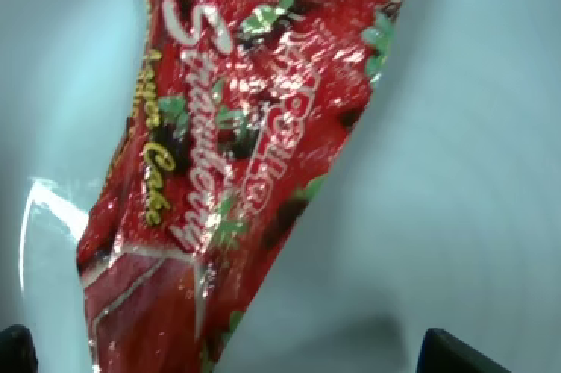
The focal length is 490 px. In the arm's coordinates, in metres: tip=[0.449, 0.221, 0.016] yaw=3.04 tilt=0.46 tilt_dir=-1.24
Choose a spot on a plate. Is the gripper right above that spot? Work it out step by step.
Plate: pixel (508, 222)
Where the gripper would land: (231, 337)
Offset right in the image: about 0.055 m
Offset up in the image: about 0.026 m
Image right, in the arm's axes = (cos(yaw), sin(yaw)) = (cos(3.04), sin(3.04)) = (-0.995, 0.101)
Image up, in the arm's axes = (-sin(yaw), cos(yaw)) = (-0.101, -0.995)
Move = offset right * image right + offset up * image up = 0.055 * (-0.995, 0.101) + 0.026 * (-0.101, -0.995) = (-0.057, -0.020) m
Goal = tip + move = (0.449, 0.221) + (-0.057, -0.020) = (0.392, 0.201) m
Length of the move = sqrt((-0.057)^2 + (-0.020)^2) = 0.060 m
Lined up (within 0.02 m)? 0.060 >= 0.02, so no
